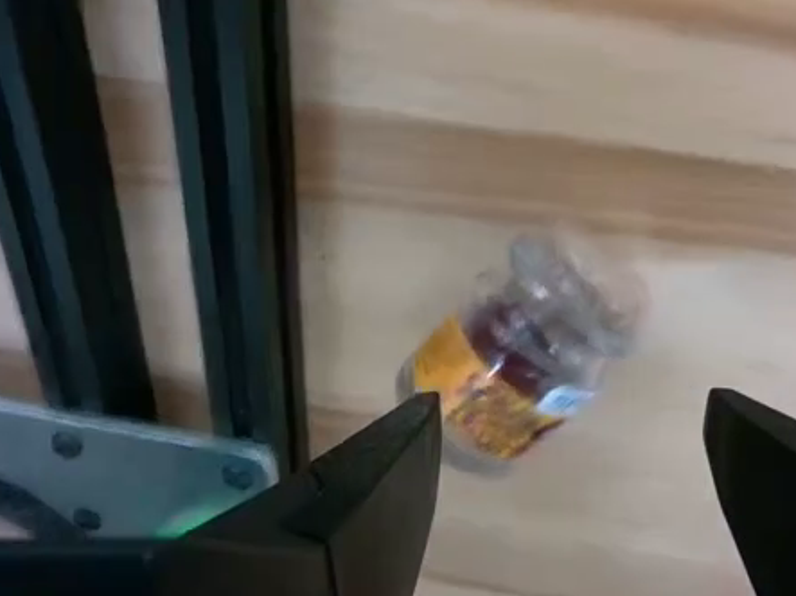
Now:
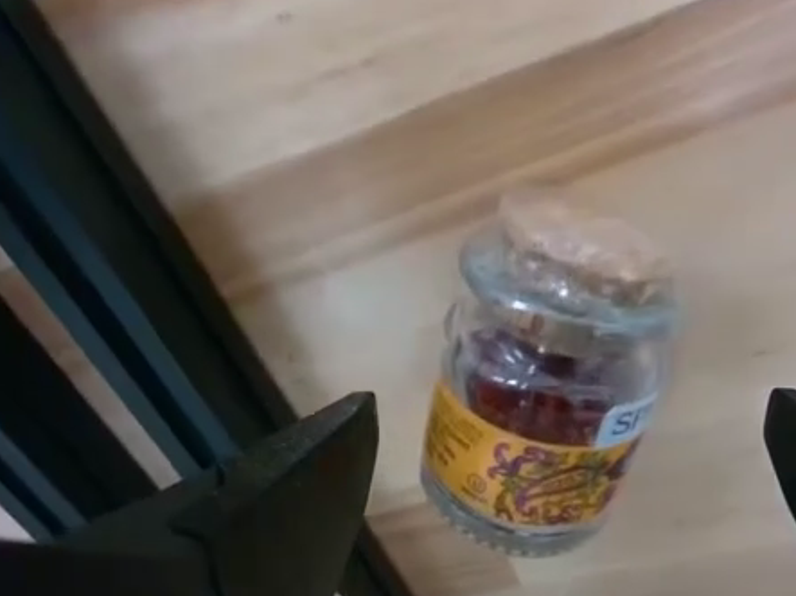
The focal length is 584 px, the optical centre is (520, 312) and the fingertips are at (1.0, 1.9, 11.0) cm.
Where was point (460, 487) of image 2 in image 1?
[430, 391]
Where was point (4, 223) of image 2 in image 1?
[181, 47]
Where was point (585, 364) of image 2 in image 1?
[558, 351]
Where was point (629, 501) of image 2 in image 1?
[532, 464]
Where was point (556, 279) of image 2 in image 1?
[570, 286]
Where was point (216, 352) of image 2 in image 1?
[275, 226]
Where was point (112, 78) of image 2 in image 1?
out of view
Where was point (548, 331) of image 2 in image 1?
[548, 318]
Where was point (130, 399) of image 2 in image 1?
[194, 229]
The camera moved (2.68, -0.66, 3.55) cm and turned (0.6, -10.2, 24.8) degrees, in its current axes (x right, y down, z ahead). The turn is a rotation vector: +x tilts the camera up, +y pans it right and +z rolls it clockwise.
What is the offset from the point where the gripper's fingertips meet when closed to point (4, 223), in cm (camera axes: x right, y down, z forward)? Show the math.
Match in image 1: (181, 47)
Lens distortion: small
With the camera's turn undone = (181, 47) rotated by (-0.6, 10.2, -24.8) degrees = (238, 208)
Parallax in x = 238 − 4 = 234 px
Pixels from centre = 238 − 520 = -282 px
Depth = (focal length × move right − pixels from centre × move ahead) / parallax = (584 × 2.68 − (-282) × 3.55) / 234 = (1565.12 − (-1001.1)) / 234 = 2566.22 / 234 = 11.0 cm
Right of the camera ≈ -9.9 cm
Down from the camera ≈ -1.7 cm
From the fingertips = (right, down, depth) − fingertips = (-9.9, -1.7, 11.0) − (1.0, 1.9, 11.0) = (-10.9, -3.6, 0.0) cm
Would closing now pinch that exact spot? no
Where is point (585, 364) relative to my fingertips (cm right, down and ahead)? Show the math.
Match in image 1: (558, 351)
Lens distortion: small
With the camera's turn undone = (558, 351) rotated by (-0.6, 10.2, -24.8) degrees = (676, 315)
Parallax in x = 676 − 585 = 91 px
Pixels from centre = 676 − 520 = 156 px
Depth = (focal length × move right − pixels from centre × move ahead) / parallax = (584 × 2.68 − 156 × 3.55) / 91 = (1565.12 − 553.8) / 91 = 1011.32 / 91 = 11.1 cm
Right of the camera = (x − centre x) × depth / focal length = (585 − 520) × 11.1 / 584 = 1.2 cm
Down from the camera = (y − centre y) × depth / focal length = (364 − 312) × 11.1 / 584 = 1.0 cm
From the fingertips = (right, down, depth) − fingertips = (1.2, 1.0, 11.1) − (1.0, 1.9, 11.0) = (0.2, -0.9, 0.1) cm
Would closing now pinch that exact spot? maybe
